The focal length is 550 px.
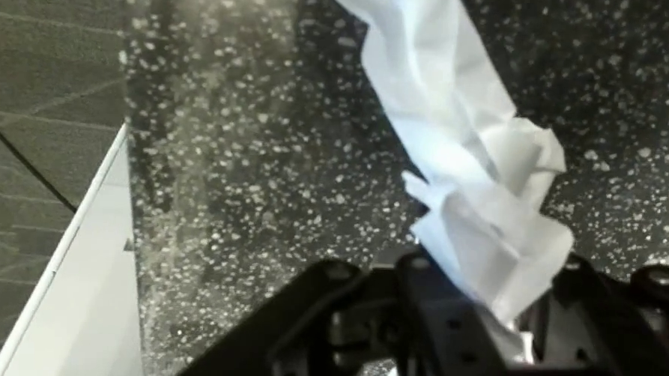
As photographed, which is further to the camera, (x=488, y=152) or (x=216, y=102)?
(x=216, y=102)

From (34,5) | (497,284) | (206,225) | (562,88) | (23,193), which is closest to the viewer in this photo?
(497,284)

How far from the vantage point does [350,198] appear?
181mm

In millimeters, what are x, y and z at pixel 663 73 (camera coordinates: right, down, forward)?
(93, -33, 149)

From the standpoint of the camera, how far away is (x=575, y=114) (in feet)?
0.519

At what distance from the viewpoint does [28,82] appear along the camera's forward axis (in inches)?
44.01

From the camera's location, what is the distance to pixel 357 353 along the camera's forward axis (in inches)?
4.70

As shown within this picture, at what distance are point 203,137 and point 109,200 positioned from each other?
87.2cm

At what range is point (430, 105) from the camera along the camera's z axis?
4.99 inches

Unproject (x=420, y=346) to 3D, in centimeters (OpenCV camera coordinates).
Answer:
(1.5, 2.7, 9.3)

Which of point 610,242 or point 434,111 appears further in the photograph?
point 610,242

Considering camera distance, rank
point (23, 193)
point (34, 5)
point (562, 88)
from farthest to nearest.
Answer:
1. point (23, 193)
2. point (34, 5)
3. point (562, 88)

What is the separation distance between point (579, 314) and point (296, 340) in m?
0.059

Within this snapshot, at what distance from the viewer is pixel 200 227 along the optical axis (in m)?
0.191

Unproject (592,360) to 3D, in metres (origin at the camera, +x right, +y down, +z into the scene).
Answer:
(0.049, 0.033, 0.102)

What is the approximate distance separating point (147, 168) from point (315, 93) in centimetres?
5.9

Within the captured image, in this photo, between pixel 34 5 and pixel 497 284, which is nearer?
pixel 497 284

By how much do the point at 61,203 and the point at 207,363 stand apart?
1.391 meters

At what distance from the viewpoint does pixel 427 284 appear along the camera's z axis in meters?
0.119

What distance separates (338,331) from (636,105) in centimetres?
11.1

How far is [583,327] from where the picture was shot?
4.25 inches

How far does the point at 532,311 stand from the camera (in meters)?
0.133
